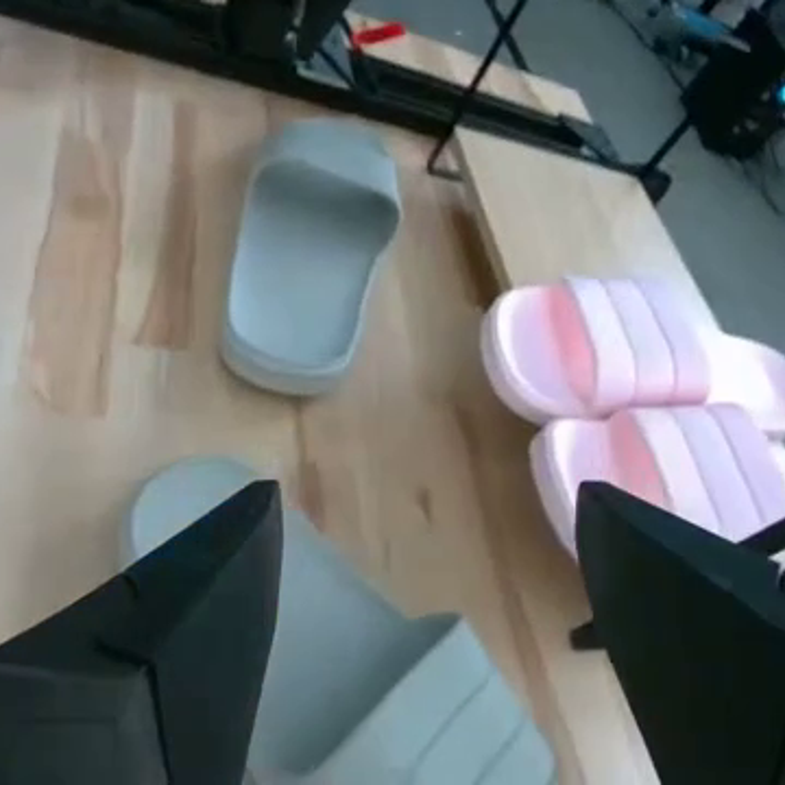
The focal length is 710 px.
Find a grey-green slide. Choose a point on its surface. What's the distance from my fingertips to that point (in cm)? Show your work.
Where the fingertips would meet: at (450, 509), depth ≈ 10.9 cm
Grey-green slide: at (323, 214), depth ≈ 47.4 cm
Forward = object depth - fingertip depth = 47.4 - 10.9 = 36.5 cm
Right of the fingertips ≈ -4.9 cm
Down from the fingertips ≈ -13.3 cm
Total distance = sqrt(forward^2 + right^2 + down^2) = sqrt(36.5^2 + (-4.9)^2 + (-13.3)^2) = 39.2 cm
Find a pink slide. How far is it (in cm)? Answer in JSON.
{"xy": [594, 345], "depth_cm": 39.9}
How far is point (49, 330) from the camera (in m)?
0.371
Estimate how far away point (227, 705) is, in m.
0.077
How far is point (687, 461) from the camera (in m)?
0.360
